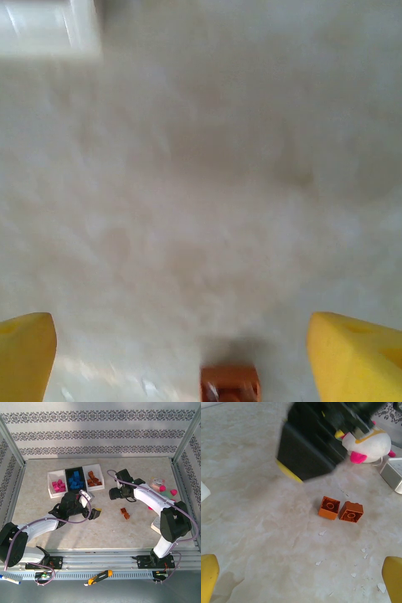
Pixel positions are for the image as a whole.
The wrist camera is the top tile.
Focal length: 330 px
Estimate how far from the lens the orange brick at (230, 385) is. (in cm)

17.3 cm

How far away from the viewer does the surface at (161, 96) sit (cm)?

19.9 cm

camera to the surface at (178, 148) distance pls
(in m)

0.198 m

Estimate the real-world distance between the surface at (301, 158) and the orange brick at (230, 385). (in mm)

132 mm

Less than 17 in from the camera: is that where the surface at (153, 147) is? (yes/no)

yes

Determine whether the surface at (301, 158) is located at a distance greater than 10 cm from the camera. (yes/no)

yes

